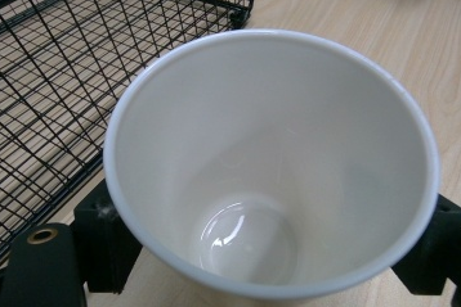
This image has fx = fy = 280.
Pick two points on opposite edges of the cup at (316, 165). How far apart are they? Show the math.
True size ≈ 5.8 cm
Endpoints: (104, 165), (439, 165)
Size in the image = 439 − 104 = 335 px
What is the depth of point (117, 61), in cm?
23.8
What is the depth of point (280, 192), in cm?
12.4
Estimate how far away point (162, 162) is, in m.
0.078
